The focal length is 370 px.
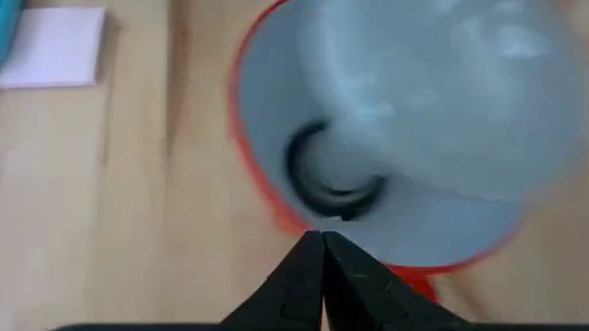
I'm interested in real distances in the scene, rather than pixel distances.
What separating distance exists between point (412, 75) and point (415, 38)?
0.012 meters

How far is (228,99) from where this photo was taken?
0.299m

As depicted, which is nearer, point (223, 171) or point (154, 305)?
point (154, 305)

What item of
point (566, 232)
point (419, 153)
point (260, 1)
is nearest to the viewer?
point (419, 153)

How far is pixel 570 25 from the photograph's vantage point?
1.090ft

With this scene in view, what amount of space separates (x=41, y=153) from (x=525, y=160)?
11.86 inches

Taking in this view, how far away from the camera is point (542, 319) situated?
234mm

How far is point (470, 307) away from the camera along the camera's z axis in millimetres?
236

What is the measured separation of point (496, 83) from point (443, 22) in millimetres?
25

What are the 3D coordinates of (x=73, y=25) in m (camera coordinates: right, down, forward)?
(-0.185, -0.117, 0.310)

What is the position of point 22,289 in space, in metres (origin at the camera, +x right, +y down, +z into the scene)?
(-0.176, 0.080, 0.231)

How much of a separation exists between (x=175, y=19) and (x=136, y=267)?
211 mm

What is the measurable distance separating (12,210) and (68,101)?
0.092m

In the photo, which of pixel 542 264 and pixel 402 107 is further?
pixel 542 264

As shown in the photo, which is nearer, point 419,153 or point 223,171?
point 419,153

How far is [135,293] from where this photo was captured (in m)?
0.232

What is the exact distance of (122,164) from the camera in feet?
0.879

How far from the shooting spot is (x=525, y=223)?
0.259 m

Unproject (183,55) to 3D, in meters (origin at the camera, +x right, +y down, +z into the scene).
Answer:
(-0.092, -0.091, 0.309)

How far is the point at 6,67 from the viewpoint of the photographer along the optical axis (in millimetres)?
292

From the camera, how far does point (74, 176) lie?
0.862ft

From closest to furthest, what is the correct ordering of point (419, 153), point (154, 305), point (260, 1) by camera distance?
point (419, 153) → point (154, 305) → point (260, 1)

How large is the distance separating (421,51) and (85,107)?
266mm
